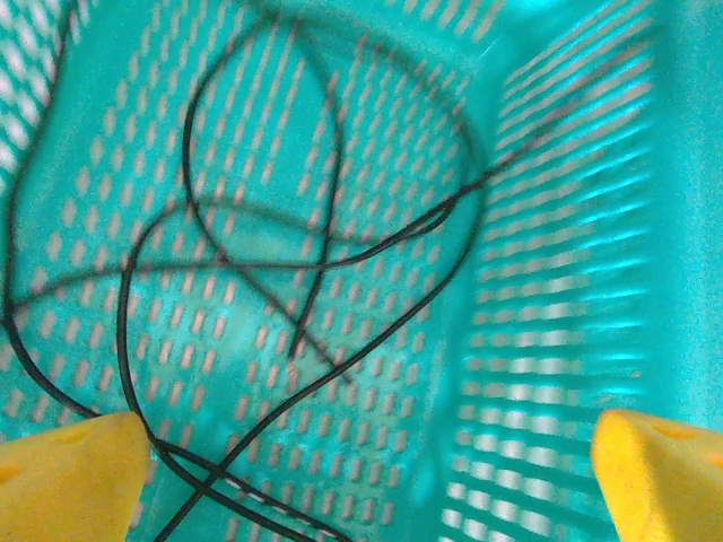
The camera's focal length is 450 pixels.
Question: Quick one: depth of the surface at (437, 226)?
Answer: 0.218 meters

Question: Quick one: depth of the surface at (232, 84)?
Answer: 0.215 meters

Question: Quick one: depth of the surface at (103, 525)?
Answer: 0.080 meters

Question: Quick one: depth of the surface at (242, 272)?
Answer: 0.195 meters

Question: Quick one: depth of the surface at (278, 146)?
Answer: 0.215 meters

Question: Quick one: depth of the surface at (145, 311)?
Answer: 0.182 meters

